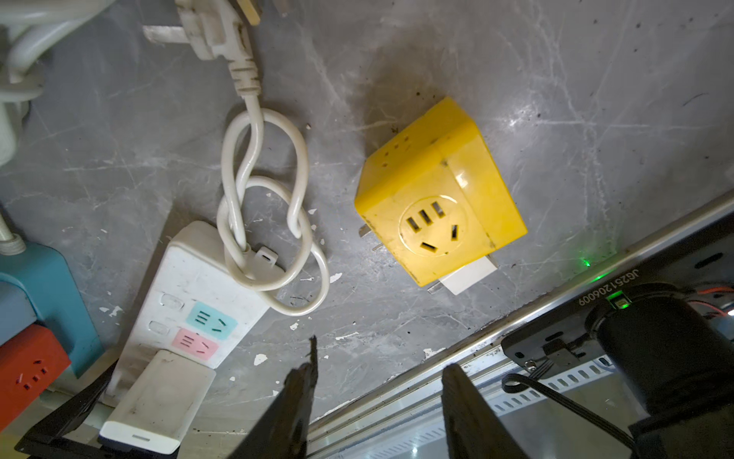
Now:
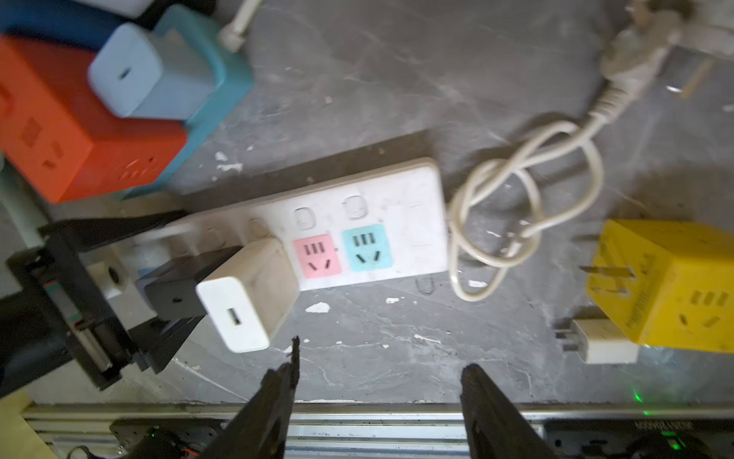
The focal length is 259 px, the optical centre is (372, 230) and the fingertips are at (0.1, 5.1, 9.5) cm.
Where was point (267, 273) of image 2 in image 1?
[153, 388]
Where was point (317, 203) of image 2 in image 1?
[151, 315]
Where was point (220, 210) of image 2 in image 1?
[122, 351]
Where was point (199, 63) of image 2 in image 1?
out of view
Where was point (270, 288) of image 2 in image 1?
[162, 397]
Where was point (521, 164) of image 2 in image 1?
[238, 179]
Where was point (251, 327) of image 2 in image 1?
[156, 438]
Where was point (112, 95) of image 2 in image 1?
out of view
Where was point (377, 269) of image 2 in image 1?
[233, 330]
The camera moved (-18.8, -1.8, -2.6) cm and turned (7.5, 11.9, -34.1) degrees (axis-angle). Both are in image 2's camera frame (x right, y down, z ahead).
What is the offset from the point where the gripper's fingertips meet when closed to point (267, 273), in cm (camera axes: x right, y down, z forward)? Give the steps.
Match in image 1: (153, 388)
Lens distortion: small
With the camera's turn undone = (153, 388) rotated by (-7.5, -11.9, 34.1) degrees = (-71, 259)
Parallax in x = -71 - 267 = -338 px
Pixels from centre = -71 - 372 = -443 px
Depth = (focal length · move right - pixels from centre · move ahead) / parallax = (259 · (-18.8) - (-443) · (-2.6)) / (-338) = (-4869.2 - 1151.8) / (-338) = -6021 / (-338) = 17.8 cm
Right of the camera ≈ -7.3 cm
Down from the camera ≈ 2.8 cm
Offset = (right, down, depth) - fingertips = (-7.3, 2.8, 17.8) - (0.1, 5.1, 9.5) = (-7.4, -2.3, 8.3) cm
Between the fingers? no
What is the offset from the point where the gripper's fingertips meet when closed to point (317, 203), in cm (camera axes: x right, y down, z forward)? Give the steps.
Match in image 1: (151, 315)
Lens distortion: small
With the camera's turn undone = (151, 315) rotated by (-7.5, -11.9, 34.1) degrees = (6, 179)
Parallax in x = 6 - 317 = -311 px
Pixels from centre = 6 - 372 = -366 px
Depth = (focal length · move right - pixels from centre · move ahead) / parallax = (259 · (-18.8) - (-366) · (-2.6)) / (-311) = (-4869.2 - 951.6) / (-311) = -5820.8 / (-311) = 18.7 cm
Right of the camera ≈ -4.0 cm
Down from the camera ≈ -1.8 cm
Offset = (right, down, depth) - fingertips = (-4.0, -1.8, 18.7) - (0.1, 5.1, 9.5) = (-4.1, -6.9, 9.2) cm
Between the fingers? no
